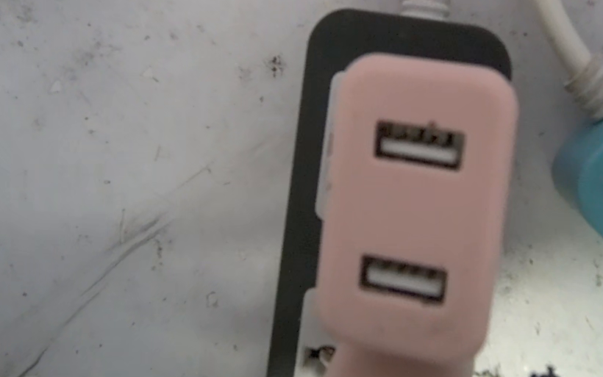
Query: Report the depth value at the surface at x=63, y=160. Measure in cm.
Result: around 18.6 cm
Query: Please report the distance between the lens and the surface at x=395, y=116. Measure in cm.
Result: around 6.7 cm
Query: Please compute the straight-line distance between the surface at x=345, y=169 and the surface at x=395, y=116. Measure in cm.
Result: around 1.0 cm
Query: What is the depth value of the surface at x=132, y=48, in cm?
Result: around 17.0 cm
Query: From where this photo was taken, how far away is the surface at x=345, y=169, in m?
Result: around 0.071 m
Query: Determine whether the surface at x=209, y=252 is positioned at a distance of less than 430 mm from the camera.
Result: yep
